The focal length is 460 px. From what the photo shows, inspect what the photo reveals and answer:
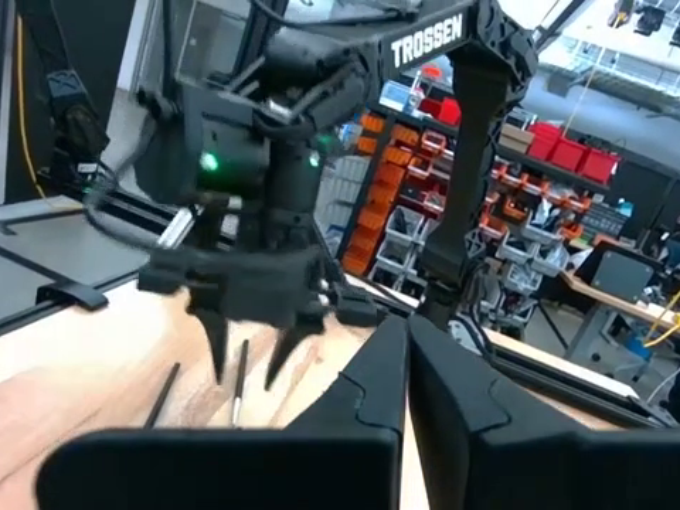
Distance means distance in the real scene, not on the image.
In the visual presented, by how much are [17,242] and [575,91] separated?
4.388 meters

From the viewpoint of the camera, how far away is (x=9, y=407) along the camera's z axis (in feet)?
1.044

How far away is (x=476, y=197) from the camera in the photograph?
55.9cm

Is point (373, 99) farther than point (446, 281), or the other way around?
point (446, 281)

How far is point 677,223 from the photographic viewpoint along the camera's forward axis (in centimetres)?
369.9

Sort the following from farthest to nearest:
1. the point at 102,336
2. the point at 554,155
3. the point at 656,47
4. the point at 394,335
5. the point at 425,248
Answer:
the point at 656,47, the point at 554,155, the point at 425,248, the point at 102,336, the point at 394,335

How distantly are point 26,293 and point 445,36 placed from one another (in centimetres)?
207.5

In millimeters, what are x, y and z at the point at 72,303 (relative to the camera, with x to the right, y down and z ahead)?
(-260, 48, 454)

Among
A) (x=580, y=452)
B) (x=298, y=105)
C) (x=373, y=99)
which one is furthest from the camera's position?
(x=373, y=99)

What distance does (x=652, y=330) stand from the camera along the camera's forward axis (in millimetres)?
1963

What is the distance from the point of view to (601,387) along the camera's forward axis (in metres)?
0.681

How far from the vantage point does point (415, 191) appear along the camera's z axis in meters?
2.354

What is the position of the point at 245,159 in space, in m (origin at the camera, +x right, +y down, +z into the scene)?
(-0.060, -0.061, 0.294)

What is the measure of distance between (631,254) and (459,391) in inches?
91.97

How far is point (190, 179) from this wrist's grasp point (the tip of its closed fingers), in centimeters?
20.3

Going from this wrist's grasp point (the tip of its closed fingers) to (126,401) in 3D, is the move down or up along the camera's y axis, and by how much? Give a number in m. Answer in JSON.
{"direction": "down", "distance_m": 0.095}

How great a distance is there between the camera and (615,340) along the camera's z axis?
3.360m

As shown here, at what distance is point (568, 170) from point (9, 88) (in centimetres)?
263.4

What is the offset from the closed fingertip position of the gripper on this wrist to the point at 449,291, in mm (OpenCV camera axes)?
(139, 31, 526)

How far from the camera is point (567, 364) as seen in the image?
72.9 centimetres

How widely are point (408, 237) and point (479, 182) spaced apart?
1653mm

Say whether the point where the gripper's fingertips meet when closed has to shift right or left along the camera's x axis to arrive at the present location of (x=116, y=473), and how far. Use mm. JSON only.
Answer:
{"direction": "left", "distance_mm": 32}

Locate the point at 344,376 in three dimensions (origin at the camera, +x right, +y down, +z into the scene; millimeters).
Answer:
(1, 20, 74)

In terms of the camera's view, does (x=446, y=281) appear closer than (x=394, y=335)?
No

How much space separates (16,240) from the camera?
229.9 centimetres

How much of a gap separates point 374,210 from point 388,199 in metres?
0.119

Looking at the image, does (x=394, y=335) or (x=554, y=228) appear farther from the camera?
(x=554, y=228)
